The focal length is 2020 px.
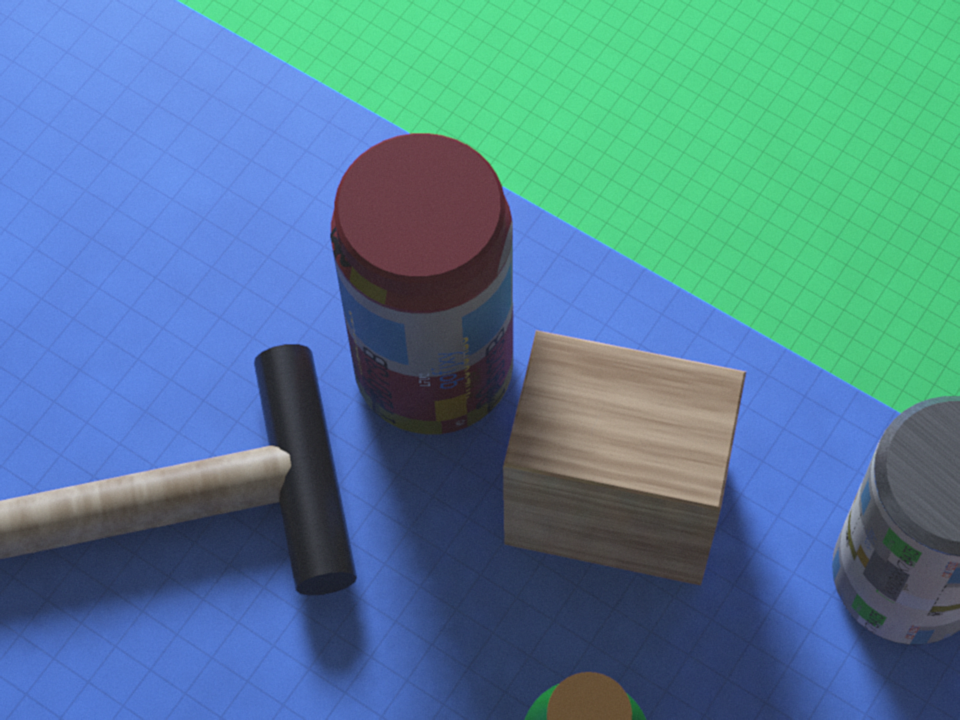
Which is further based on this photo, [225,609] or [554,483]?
[225,609]

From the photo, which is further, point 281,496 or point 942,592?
point 281,496

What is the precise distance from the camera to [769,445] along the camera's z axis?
906 millimetres

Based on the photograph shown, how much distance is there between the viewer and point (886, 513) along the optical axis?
76.8cm

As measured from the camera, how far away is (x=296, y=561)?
86.4 centimetres

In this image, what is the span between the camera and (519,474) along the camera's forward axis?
0.807 m

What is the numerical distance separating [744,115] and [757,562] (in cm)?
109.9

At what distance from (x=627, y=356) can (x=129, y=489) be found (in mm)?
226

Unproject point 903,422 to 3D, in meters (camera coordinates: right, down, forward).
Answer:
(0.163, 0.024, 0.777)

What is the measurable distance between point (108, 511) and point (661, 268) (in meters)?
1.049

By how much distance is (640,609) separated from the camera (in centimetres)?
87.5

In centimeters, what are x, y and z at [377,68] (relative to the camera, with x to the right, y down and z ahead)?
(-9.9, -28.2, 195.5)

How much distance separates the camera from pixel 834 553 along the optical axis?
2.866 ft

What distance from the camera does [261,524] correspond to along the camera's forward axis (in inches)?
35.20

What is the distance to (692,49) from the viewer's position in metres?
1.958

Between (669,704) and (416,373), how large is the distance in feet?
0.581

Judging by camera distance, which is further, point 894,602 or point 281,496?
point 281,496
